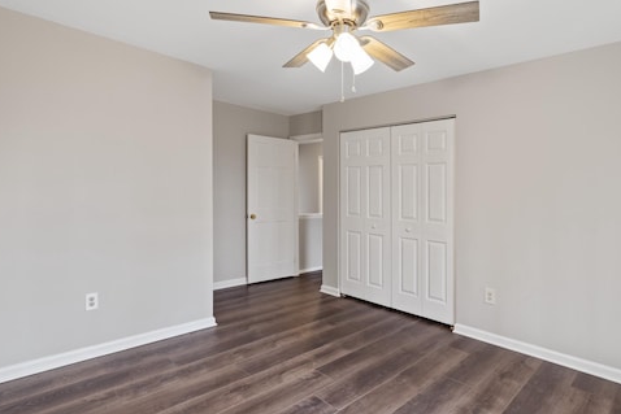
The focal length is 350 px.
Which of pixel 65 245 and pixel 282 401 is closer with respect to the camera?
pixel 282 401

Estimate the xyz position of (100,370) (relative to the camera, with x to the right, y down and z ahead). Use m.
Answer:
(-1.43, 1.12, 2.59)

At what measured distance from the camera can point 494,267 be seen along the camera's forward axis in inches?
116

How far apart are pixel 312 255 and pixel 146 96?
11.6ft

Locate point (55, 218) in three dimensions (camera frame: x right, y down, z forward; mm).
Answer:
(-1741, 76, 2566)

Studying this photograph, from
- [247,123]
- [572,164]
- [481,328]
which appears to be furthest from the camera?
[247,123]

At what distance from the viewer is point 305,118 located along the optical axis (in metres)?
4.96

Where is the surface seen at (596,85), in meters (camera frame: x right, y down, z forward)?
(2.05, -0.87, 2.36)

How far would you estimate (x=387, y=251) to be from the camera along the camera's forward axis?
3.79m

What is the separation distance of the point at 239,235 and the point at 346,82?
2.46 m

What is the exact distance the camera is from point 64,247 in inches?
103

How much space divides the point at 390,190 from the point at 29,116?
302 centimetres

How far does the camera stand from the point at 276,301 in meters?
4.09

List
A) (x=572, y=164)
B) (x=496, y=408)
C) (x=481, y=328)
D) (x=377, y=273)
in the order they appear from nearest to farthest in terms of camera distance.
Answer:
(x=496, y=408) → (x=572, y=164) → (x=481, y=328) → (x=377, y=273)

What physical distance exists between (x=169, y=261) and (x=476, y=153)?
9.26ft

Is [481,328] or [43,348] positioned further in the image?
[481,328]

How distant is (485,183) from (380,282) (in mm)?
1562

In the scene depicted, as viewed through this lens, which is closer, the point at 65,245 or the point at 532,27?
the point at 532,27

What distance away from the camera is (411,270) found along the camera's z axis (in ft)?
11.7

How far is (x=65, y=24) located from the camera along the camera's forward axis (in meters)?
2.49

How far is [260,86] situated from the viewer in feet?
12.2

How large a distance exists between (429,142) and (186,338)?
2822mm

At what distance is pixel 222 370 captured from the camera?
2557mm
